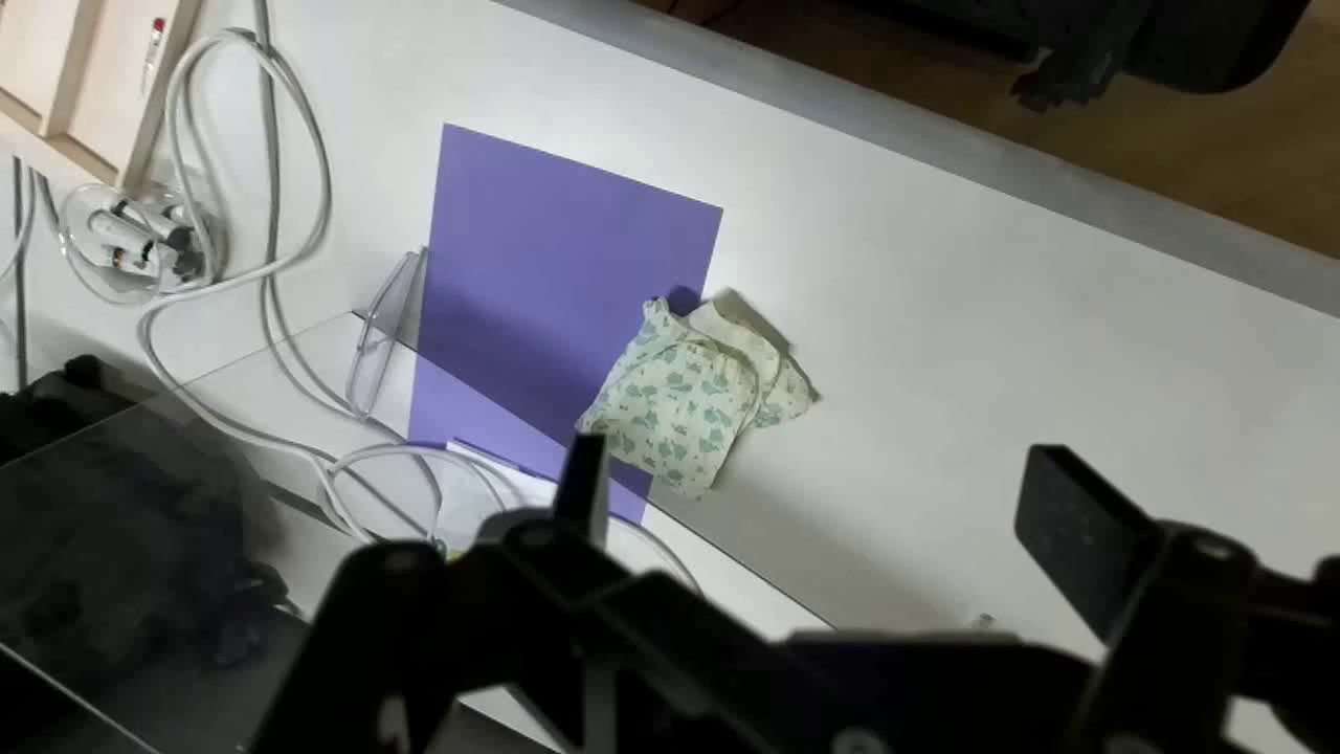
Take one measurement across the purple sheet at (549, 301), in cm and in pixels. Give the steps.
Real size ~ 29.4 cm
Opposite edges: (510, 458), (584, 164)
Apparent size = sqrt((584 - 510)**2 + (458 - 164)**2) = 303 px
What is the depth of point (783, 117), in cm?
59.4
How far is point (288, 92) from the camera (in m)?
0.699
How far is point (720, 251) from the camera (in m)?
0.642
